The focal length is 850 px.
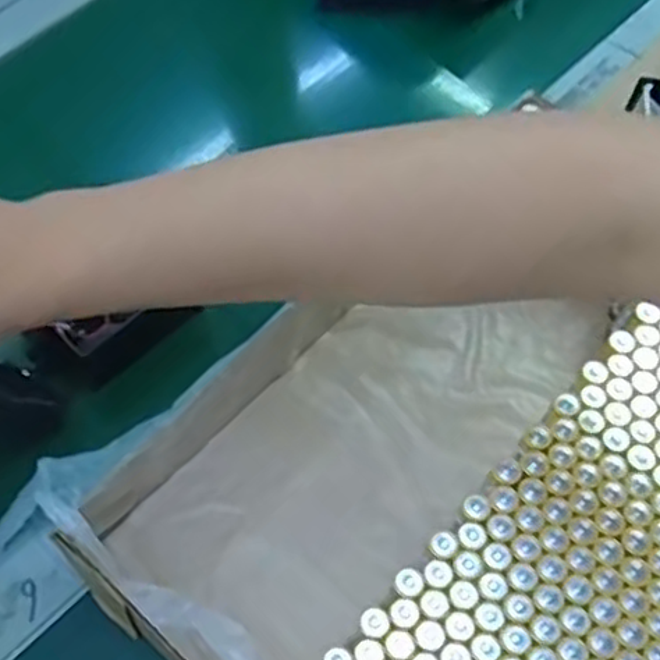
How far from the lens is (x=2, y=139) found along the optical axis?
0.98m

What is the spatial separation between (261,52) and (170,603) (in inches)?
28.87

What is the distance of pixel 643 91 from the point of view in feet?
1.83

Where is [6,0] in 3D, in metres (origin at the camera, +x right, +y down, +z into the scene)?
(-0.249, -0.252, 0.652)

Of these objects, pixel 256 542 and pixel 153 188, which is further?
pixel 256 542

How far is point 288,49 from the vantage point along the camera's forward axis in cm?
98.0

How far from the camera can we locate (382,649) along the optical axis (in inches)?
14.16

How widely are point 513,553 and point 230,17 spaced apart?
0.75m

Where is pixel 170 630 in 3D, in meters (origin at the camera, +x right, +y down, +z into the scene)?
(-0.077, 0.145, 0.396)

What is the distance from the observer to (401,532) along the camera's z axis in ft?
1.42

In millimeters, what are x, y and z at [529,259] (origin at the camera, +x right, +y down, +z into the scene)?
(77, -27, 340)

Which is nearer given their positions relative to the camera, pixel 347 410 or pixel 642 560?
pixel 642 560

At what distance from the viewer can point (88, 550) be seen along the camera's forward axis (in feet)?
1.22

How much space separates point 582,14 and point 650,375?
0.72 meters

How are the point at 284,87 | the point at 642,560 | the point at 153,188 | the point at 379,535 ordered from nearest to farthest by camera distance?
the point at 153,188 → the point at 642,560 → the point at 379,535 → the point at 284,87

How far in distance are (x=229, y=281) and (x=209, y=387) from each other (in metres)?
0.07

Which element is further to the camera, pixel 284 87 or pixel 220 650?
pixel 284 87

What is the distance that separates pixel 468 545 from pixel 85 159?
0.81 m

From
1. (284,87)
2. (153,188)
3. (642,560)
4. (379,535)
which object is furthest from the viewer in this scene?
(284,87)

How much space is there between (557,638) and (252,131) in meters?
0.81

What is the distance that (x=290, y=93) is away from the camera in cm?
102.2

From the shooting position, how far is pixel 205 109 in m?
1.03

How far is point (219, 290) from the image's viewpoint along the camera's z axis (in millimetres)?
364
